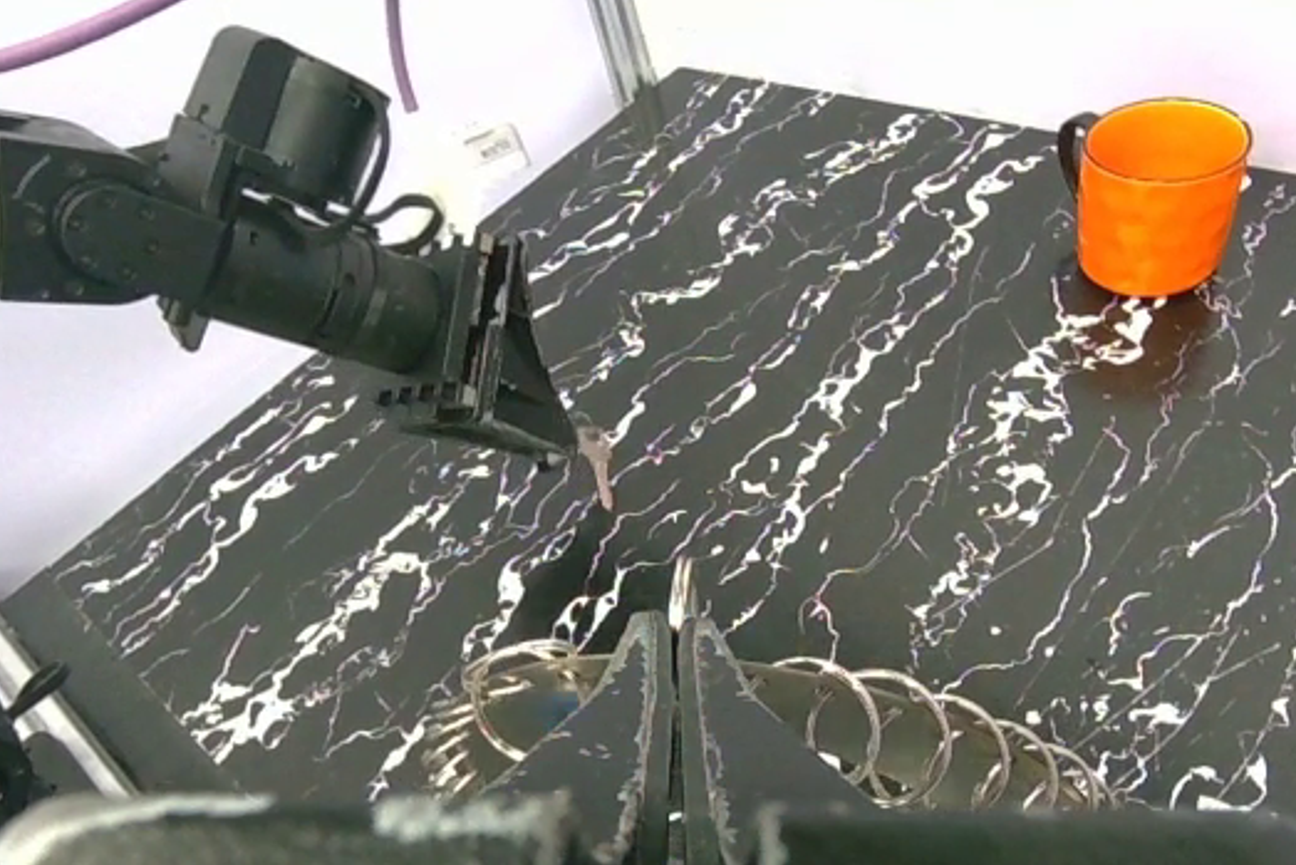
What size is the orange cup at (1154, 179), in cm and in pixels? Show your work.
Actual span ≈ 11.4 cm
Endpoints: (1154, 100), (1154, 296)
Apparent span = 296 − 100 = 196 px
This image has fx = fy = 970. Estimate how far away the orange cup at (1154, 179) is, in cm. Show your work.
Depth = focal length × actual span / apparent span = 970 × 11.4 / 196 = 56.4 cm
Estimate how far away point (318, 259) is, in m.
0.420
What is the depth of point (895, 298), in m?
0.643
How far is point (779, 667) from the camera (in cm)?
47.2
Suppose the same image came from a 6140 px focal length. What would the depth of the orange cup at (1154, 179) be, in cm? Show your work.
Depth = focal length × actual span / apparent span = 6140 × 11.4 / 196 = 357.1 cm
